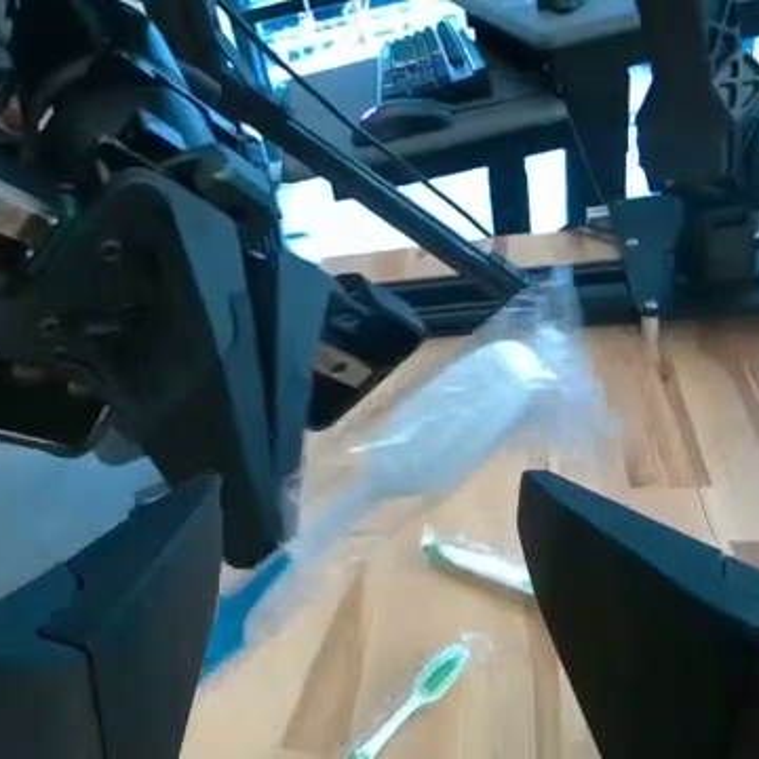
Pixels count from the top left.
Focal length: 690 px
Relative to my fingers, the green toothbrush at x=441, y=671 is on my right.
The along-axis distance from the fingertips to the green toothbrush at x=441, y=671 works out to 15.4 cm.
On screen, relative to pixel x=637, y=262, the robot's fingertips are lower.
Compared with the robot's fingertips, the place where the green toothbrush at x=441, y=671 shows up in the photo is lower.
